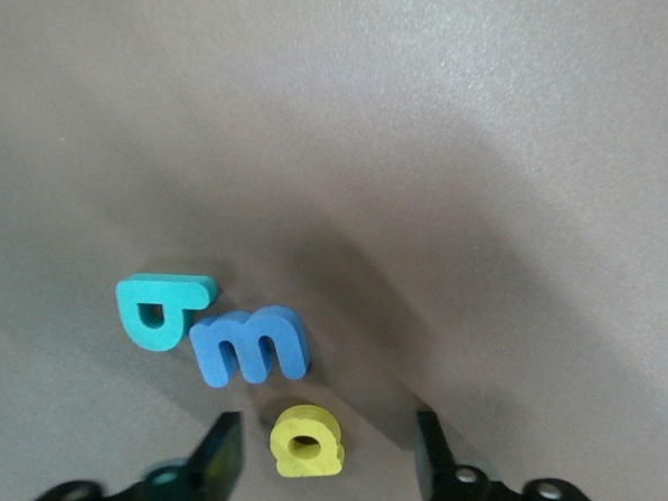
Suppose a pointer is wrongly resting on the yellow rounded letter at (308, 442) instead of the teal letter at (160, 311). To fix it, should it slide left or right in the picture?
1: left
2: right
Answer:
1
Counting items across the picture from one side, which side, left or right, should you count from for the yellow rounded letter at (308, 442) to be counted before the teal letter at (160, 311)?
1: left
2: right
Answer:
2
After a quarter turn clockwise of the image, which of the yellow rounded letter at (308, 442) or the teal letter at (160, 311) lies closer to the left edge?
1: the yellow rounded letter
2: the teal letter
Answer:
1
